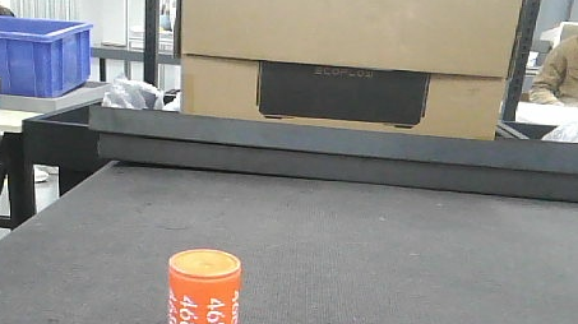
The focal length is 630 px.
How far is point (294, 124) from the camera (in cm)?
87.2
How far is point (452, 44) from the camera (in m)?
0.851
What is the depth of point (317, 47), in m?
0.858
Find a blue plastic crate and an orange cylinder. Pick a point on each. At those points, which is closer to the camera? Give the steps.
Blue plastic crate: pixel (14, 54), depth ≈ 136.5 cm
Orange cylinder: pixel (204, 318), depth ≈ 37.7 cm
Compare the depths: 37.7 < 136.5
Closer: orange cylinder
